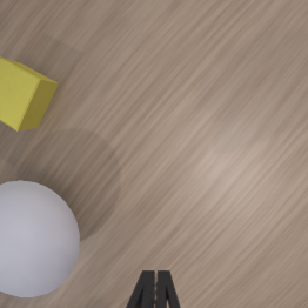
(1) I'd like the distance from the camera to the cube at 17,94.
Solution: The camera sees the cube at 17,94 at a depth of 12.9 centimetres.
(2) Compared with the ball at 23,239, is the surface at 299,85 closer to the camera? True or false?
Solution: false
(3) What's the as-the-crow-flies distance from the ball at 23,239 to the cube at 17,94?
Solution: The vector from the ball at 23,239 to the cube at 17,94 has a length of 6.6 centimetres.
